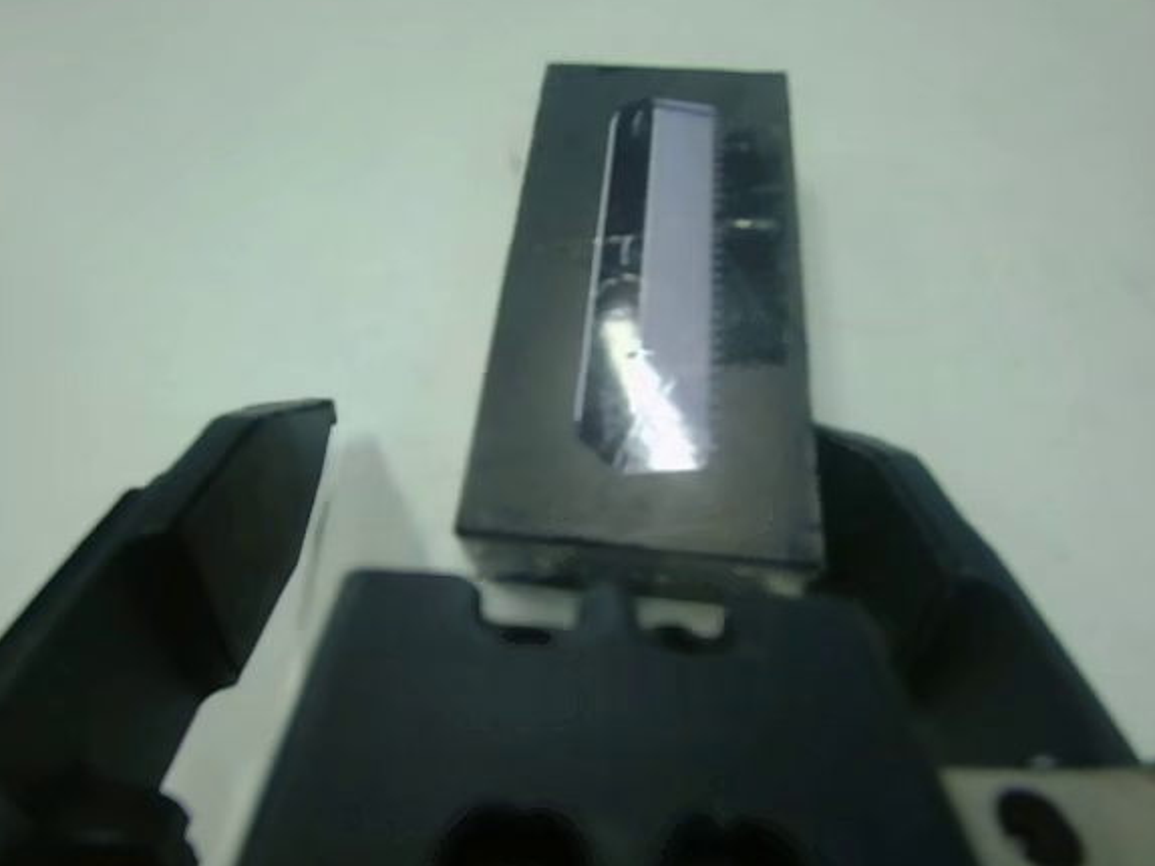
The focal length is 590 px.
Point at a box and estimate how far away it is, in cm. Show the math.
Pixel: (642, 450)
Edges: (498, 325), (803, 338)
Span in pixels = sqrt((803 - 498)^2 + (338 - 325)^2) = 305 px
Real span ≈ 5.4 cm
Depth = focal length * real span / span in pixels = 590 * 5.4 / 305 = 10.4 cm
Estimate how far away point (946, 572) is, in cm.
7.0
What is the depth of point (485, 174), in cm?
15.1
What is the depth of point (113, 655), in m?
0.06
